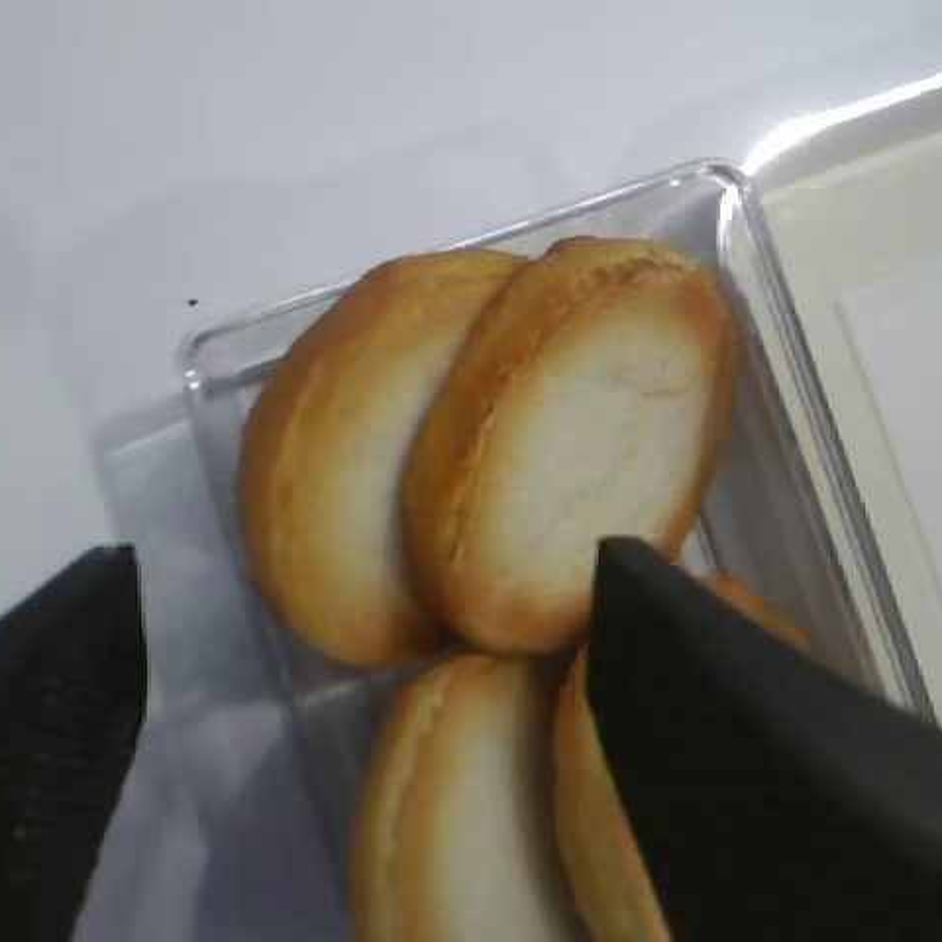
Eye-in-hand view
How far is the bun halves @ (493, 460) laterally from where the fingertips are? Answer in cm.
right: 2.6 centimeters
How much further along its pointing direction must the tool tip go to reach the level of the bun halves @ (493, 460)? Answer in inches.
2.8 inches
